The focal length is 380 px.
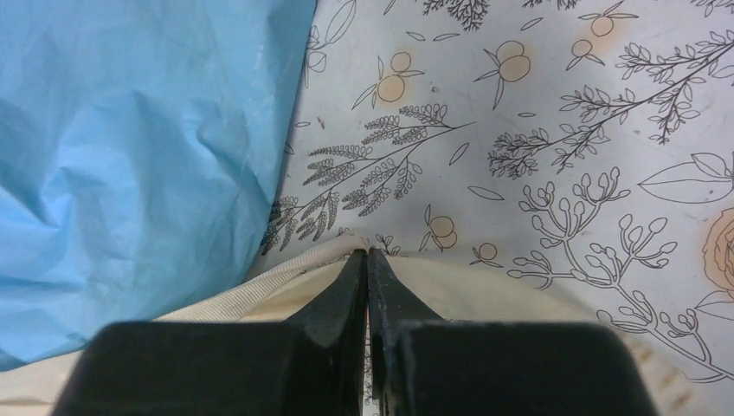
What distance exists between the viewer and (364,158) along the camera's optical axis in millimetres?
159

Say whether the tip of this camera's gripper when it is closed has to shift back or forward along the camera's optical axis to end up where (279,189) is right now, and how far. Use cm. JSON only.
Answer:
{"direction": "forward", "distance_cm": 2.4}

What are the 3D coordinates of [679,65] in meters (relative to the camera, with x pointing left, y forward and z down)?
(-0.102, 0.122, -0.048)

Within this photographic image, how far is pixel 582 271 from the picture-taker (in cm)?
13.7

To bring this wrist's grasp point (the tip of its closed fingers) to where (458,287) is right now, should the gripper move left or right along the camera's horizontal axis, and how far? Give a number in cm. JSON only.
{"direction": "right", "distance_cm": 3.8}

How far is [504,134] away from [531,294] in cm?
6.2

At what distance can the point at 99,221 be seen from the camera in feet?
0.43

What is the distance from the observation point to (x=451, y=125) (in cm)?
14.7

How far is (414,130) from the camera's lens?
15.2 cm

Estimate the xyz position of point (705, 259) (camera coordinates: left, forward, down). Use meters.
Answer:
(-0.113, 0.125, 0.016)

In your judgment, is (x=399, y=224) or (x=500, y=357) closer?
(x=500, y=357)

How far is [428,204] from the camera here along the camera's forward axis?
153 mm

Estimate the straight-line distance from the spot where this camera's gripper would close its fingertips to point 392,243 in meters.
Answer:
0.01

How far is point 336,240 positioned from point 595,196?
99 millimetres

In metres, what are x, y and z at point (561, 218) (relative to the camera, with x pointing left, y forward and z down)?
(-0.071, 0.138, 0.002)

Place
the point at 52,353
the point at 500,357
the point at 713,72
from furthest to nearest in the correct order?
1. the point at 52,353
2. the point at 713,72
3. the point at 500,357

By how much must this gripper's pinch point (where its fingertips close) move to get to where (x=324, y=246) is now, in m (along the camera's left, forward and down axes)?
(0.018, 0.005, -0.004)

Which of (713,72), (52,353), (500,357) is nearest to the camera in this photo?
(500,357)

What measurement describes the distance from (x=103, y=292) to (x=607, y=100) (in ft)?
0.63

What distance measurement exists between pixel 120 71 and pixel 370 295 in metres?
0.11

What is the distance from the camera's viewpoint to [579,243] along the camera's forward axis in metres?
0.14

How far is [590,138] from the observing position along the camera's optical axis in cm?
13.2

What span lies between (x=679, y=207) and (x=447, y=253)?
8.0 centimetres

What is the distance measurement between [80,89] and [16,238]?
5.7 cm

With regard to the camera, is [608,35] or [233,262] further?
[233,262]

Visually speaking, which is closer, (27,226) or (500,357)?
(500,357)

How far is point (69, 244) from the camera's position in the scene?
0.431ft
